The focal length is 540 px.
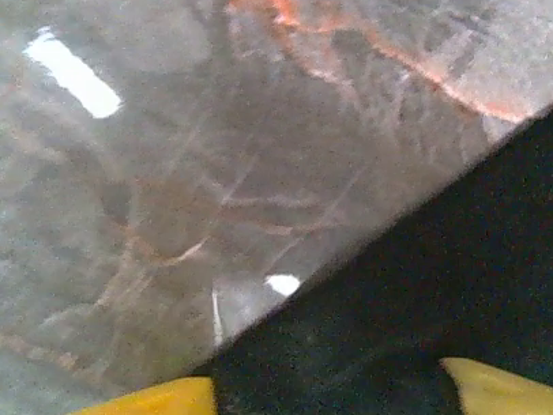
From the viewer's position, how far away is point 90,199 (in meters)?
0.082

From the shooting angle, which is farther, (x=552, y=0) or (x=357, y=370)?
(x=357, y=370)

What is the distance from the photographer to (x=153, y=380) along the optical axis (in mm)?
98

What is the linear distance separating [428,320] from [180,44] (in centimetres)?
5.7

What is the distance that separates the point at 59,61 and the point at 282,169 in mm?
34

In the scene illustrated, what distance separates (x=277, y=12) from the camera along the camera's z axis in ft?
0.227

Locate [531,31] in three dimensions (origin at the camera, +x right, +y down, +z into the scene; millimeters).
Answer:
(34, -24, 69)

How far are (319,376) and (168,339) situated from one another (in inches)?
1.05

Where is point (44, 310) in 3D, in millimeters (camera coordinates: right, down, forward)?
(-38, 17, 92)

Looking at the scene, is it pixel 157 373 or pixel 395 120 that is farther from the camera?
pixel 157 373

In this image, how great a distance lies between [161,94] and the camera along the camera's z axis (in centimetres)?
7.5

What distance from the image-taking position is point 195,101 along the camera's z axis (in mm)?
75

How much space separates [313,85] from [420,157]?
0.75 inches

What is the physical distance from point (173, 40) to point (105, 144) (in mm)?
18

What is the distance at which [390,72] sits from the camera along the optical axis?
7.2 cm

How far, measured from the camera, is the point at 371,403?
9.2cm

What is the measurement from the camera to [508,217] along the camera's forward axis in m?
0.080

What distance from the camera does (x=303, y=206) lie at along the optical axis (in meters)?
0.082

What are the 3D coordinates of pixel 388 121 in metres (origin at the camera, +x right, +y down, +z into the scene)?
(0.016, -0.012, 0.075)
